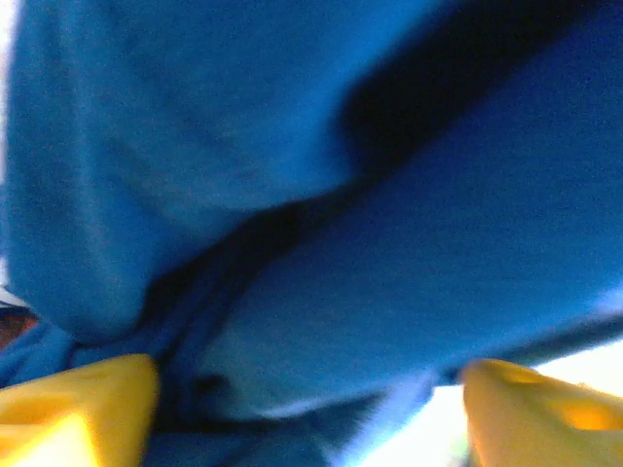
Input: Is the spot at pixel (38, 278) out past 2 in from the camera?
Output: Yes
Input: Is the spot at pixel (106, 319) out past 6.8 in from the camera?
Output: No
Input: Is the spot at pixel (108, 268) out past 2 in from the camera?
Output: Yes
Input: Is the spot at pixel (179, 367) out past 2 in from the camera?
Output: Yes
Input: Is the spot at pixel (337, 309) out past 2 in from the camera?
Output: Yes
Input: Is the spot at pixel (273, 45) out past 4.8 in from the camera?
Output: No
